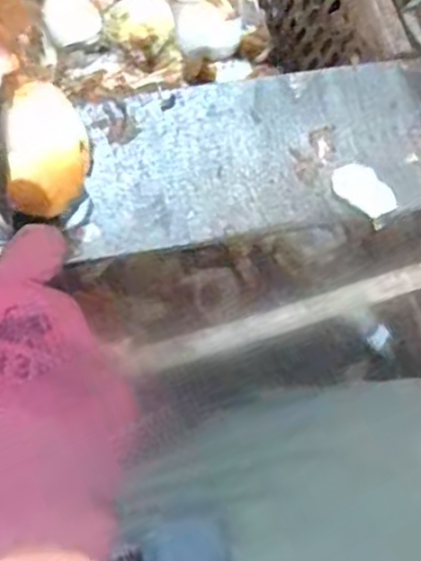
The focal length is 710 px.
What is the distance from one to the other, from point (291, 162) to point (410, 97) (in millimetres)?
104

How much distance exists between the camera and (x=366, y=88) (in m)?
0.508

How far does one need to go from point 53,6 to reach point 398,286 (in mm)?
371

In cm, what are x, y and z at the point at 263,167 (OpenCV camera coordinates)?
(3.6, -7.9, 48.8)

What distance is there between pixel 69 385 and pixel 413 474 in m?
0.174

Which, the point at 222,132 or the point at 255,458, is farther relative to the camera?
the point at 222,132

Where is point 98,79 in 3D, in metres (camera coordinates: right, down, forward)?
(-0.100, -0.181, 0.618)

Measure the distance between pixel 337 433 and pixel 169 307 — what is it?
0.300 metres

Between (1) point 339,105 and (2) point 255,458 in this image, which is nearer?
(2) point 255,458

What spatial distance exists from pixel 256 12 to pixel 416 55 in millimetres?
207

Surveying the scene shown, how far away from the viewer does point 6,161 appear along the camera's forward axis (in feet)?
1.185

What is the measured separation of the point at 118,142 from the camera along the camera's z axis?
472 millimetres

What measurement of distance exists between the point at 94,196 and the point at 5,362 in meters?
0.227

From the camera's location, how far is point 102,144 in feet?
1.541

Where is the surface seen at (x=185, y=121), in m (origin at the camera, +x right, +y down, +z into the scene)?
(-0.017, -0.110, 0.483)

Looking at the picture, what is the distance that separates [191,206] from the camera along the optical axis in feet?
1.559

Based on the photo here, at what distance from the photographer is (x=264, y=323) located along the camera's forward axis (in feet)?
1.625

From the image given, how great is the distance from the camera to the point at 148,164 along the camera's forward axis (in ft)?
1.556

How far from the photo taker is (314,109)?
50.0 centimetres

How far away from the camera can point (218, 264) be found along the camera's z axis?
631 millimetres
